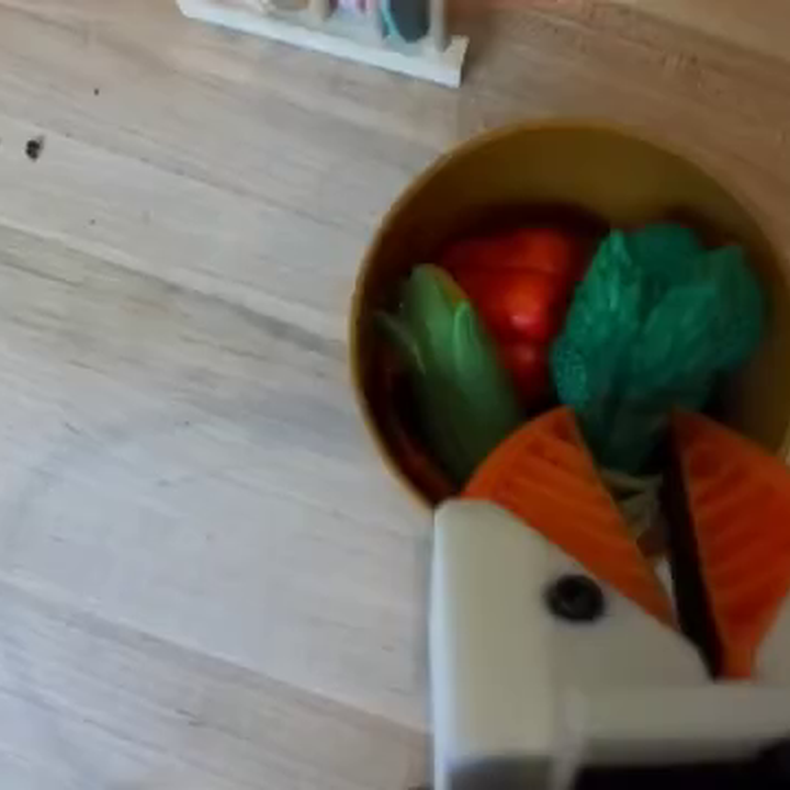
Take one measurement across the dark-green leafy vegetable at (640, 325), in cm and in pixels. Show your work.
Real size ≈ 5.3 cm
Edges: (586, 272), (709, 392)
Size in the image = √((709 − 586)² + (392 − 272)²) = 172 px
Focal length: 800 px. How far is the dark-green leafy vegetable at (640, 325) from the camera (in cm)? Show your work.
Distance = focal length × real size ÷ size in the image = 800 × 5.3 ÷ 172 = 24.7 cm
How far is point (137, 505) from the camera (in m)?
0.33
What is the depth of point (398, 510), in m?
0.33
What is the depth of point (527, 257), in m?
0.28
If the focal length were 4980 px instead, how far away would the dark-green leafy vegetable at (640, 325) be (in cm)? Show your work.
Distance = focal length × real size ÷ size in the image = 4980 × 5.3 ÷ 172 = 153.5 cm
